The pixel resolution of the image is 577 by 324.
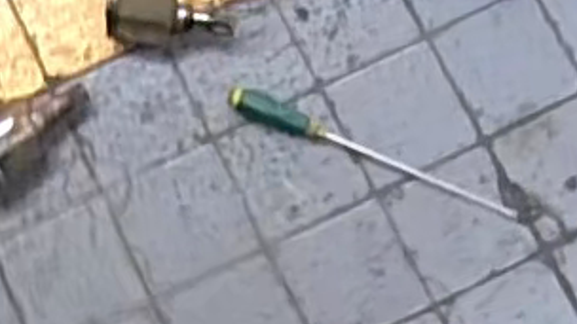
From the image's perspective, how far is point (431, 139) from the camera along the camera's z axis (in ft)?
4.439

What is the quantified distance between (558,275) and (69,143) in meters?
0.627

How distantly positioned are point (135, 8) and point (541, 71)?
20.54 inches

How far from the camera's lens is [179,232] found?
4.306 feet

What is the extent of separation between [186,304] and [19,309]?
0.203 metres

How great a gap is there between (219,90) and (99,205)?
0.208 meters

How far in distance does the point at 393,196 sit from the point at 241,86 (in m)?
0.234

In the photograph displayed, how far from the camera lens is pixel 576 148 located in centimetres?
135.5

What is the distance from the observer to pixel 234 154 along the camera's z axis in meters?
1.324

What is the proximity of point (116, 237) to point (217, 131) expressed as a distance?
181mm

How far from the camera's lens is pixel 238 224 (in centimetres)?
131.7

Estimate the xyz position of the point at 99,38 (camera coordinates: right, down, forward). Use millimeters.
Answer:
(-240, -157, 1341)

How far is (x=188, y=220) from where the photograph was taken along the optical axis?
51.79 inches

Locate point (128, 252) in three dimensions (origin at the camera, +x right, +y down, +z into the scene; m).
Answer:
(-0.198, 0.112, 1.305)

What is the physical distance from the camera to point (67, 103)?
130.2 centimetres

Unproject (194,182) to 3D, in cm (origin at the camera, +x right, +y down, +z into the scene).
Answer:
(-11.7, 2.6, 132.0)

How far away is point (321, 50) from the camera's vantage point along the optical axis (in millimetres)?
1364

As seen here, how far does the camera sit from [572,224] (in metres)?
1.335
